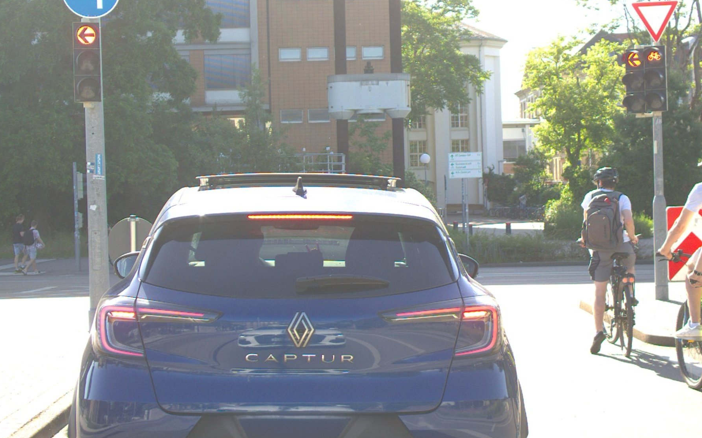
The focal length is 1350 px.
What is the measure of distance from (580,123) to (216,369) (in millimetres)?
73210

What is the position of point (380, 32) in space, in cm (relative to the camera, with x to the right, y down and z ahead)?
(172, -1093, 7951)

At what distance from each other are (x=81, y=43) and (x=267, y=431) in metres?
48.6

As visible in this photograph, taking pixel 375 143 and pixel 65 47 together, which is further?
pixel 375 143

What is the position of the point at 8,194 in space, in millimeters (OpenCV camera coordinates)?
(-13103, -950, 51765)

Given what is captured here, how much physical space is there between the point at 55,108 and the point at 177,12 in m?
9.31

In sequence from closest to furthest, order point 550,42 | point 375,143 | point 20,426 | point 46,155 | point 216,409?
point 216,409 → point 20,426 → point 46,155 → point 375,143 → point 550,42

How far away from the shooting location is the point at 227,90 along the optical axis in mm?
79612

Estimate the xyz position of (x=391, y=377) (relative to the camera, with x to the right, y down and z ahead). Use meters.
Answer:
(0.15, 0.57, 4.90)

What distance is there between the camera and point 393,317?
16.3 feet

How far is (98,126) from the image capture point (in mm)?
54997

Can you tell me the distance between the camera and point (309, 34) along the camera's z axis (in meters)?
79.4

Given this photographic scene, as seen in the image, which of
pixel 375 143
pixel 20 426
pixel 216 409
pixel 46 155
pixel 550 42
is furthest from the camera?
pixel 550 42

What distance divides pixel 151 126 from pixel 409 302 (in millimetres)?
48686

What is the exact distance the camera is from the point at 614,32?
68.7 meters

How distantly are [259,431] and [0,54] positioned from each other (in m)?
48.4

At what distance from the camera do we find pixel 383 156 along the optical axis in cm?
6759

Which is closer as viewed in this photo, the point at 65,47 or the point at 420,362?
the point at 420,362

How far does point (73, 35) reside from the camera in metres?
51.6

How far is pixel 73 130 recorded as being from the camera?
51.1m

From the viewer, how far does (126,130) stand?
172 ft

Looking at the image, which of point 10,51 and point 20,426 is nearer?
point 20,426

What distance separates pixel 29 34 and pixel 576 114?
35279mm
